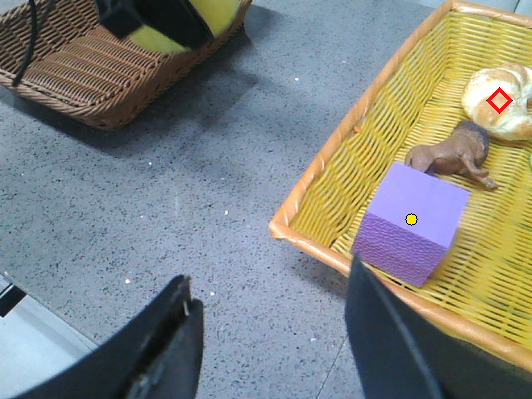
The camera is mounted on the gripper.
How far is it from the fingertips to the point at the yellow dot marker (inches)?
About 7.9 inches.
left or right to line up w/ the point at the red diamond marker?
Right.
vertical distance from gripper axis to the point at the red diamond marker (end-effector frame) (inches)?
Up by 0.5 inches.
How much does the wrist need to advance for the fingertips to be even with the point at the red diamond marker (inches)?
About 12.3 inches.
